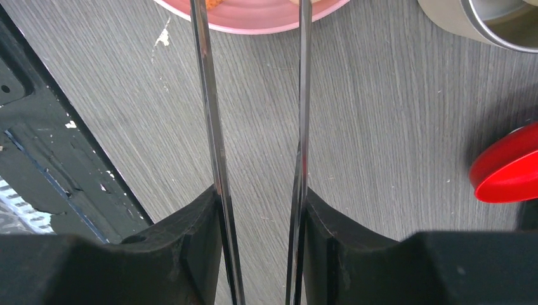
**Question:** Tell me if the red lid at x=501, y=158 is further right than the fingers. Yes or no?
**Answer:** Yes

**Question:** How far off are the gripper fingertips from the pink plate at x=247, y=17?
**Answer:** About 109 mm

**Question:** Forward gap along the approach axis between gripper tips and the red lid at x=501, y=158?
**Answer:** About 42 mm

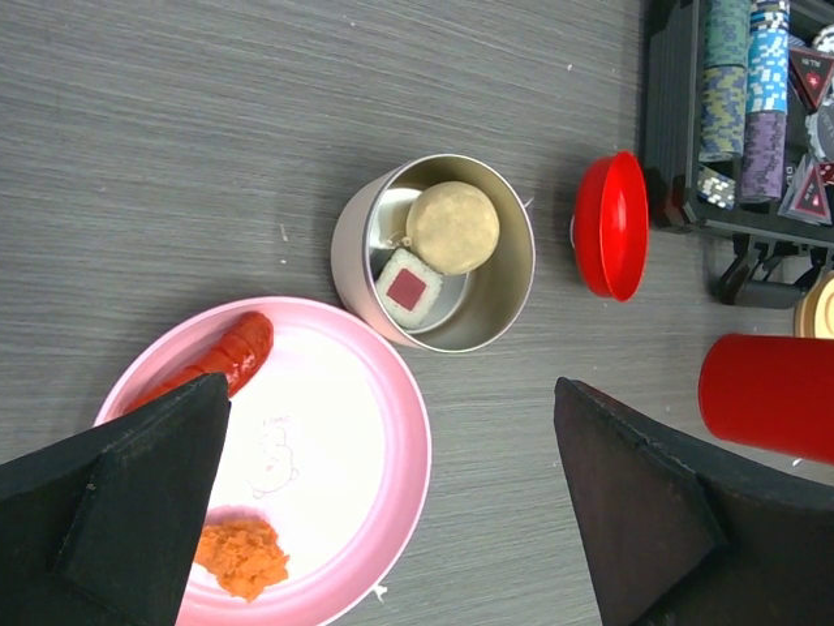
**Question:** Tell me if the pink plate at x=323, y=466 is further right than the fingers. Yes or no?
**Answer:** No

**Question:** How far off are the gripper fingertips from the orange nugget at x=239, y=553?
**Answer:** About 206 mm

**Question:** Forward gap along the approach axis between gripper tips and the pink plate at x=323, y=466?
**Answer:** About 73 mm

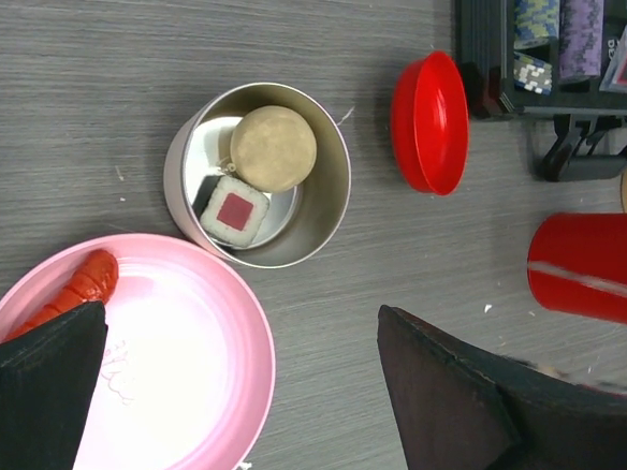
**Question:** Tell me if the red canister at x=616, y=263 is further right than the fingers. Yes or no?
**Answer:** Yes

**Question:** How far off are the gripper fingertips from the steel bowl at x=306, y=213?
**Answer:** About 211 mm

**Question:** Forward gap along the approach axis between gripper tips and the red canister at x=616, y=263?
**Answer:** About 168 mm

